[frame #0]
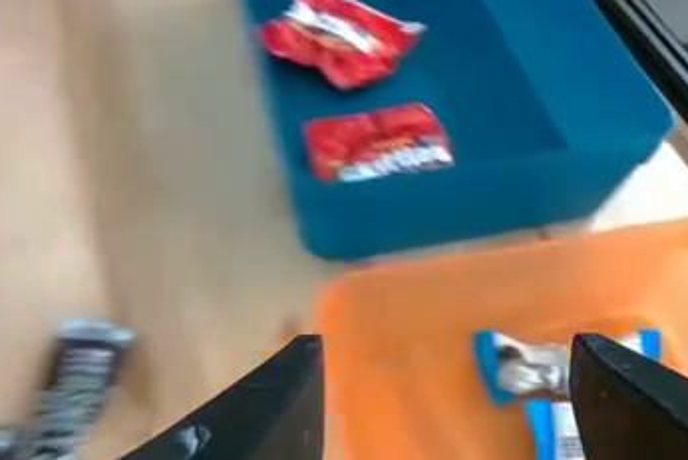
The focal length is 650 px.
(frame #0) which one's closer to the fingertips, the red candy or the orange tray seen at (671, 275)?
the orange tray
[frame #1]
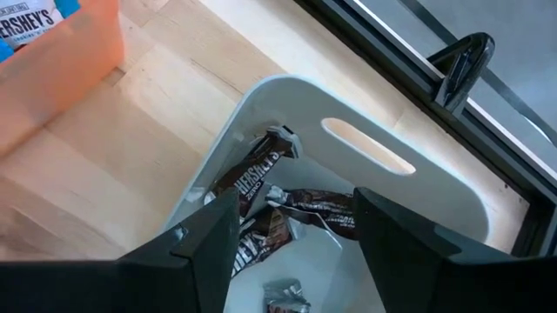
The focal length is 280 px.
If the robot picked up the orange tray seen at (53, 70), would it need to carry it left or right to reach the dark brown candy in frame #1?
right
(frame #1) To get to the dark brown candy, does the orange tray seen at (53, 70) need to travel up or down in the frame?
down
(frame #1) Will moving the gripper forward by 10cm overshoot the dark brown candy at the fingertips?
yes
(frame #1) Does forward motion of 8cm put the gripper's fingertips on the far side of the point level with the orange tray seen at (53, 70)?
yes
